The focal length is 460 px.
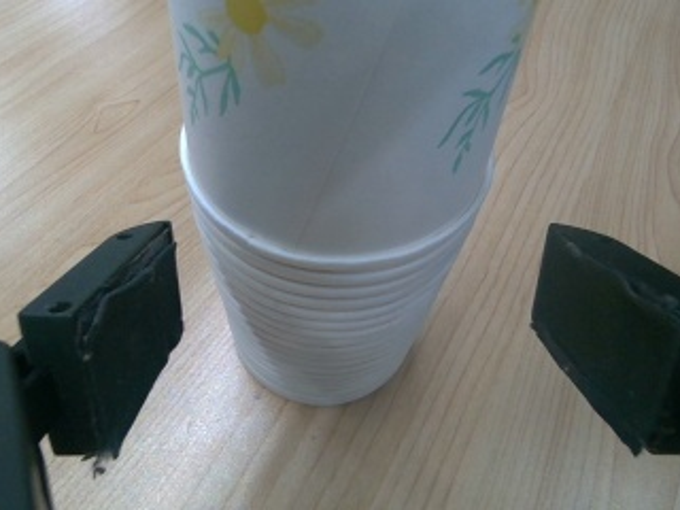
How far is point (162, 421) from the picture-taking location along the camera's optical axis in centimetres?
16.2

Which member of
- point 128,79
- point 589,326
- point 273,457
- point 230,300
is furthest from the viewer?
point 128,79

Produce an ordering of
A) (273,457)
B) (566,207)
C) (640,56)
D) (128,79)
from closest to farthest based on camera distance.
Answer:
(273,457)
(566,207)
(128,79)
(640,56)

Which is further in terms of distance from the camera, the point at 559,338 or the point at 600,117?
the point at 600,117

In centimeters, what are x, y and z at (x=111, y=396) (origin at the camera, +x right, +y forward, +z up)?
(-3.8, 7.6, -2.4)

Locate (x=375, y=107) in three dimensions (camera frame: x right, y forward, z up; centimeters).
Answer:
(0.6, 7.4, 2.4)

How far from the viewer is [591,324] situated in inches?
3.36

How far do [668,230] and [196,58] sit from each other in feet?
0.781

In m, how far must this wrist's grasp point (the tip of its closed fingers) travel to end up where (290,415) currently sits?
0.082

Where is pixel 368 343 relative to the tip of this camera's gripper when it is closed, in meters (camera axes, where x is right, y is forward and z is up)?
(0.001, 0.017, -0.023)

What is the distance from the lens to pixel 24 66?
10.33 inches

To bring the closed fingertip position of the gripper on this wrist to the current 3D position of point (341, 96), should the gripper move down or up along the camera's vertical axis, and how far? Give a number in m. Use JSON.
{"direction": "up", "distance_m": 0.027}

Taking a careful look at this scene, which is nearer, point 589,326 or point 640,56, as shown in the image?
point 589,326

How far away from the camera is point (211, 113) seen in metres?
0.082

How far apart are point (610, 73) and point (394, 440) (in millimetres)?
272

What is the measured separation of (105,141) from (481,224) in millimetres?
194

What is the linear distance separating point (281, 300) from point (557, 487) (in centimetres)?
12.3

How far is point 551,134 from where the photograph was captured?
0.259 meters

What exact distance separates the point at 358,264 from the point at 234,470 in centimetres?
10.0

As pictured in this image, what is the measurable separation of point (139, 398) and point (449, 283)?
14.4 centimetres

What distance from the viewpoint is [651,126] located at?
0.883 feet

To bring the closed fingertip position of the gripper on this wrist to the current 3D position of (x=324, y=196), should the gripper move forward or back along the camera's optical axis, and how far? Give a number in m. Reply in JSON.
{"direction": "back", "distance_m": 0.026}

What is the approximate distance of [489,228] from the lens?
0.219 m

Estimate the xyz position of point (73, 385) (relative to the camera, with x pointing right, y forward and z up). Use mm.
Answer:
(-41, 70, -20)

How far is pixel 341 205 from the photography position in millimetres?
88

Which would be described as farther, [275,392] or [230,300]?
[275,392]

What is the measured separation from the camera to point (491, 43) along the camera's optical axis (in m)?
0.072
